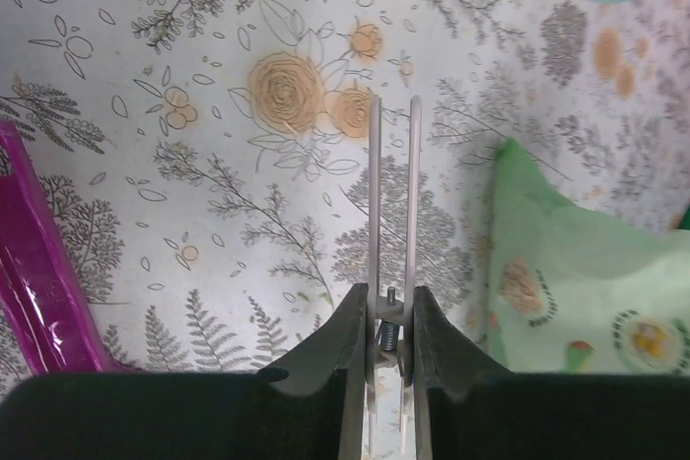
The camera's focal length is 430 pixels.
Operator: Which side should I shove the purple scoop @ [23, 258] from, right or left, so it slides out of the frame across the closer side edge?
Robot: right
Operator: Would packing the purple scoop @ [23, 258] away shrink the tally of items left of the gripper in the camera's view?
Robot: yes
